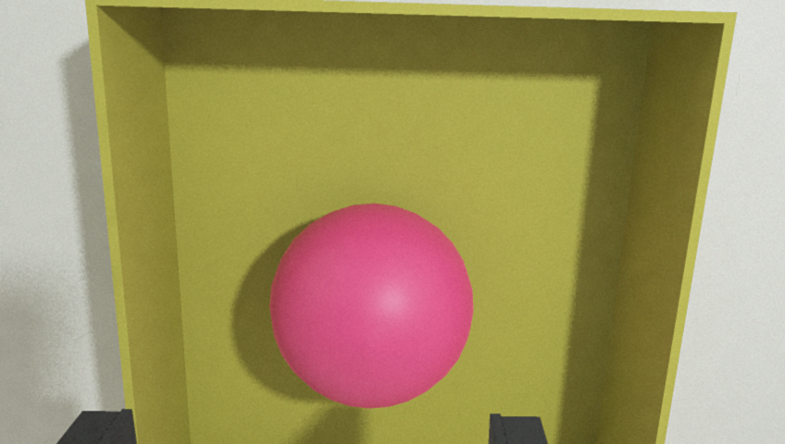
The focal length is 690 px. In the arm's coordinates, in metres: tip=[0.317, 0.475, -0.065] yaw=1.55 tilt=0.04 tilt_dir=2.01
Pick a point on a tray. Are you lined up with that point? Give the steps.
Tray: pixel (434, 133)
Spot straight below the gripper: (324, 368)
Offset right in the picture ≈ 0.030 m
Offset up in the picture ≈ 0.050 m
Picture right, in the arm's axes = (cos(yaw), sin(yaw)) = (cos(1.55), sin(1.55)) = (0.021, 1.000)
Picture up, in the arm's axes = (-sin(yaw), cos(yaw)) = (-1.000, 0.021)
Move = offset right * picture right + offset up * picture up = 0.030 * (0.021, 1.000) + 0.050 * (-1.000, 0.021) = (-0.049, 0.031) m
Goal = tip + move = (0.317, 0.475) + (-0.049, 0.031) = (0.268, 0.506) m
Length of the move = sqrt((-0.049)^2 + 0.031^2) = 0.058 m
Lined up (within 0.02 m)? 0.058 >= 0.02, so no
